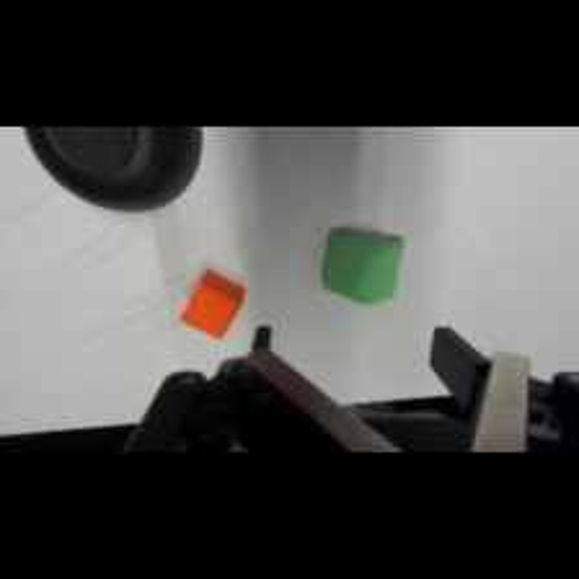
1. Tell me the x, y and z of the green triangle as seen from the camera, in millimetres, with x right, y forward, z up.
[86, 370, 37]
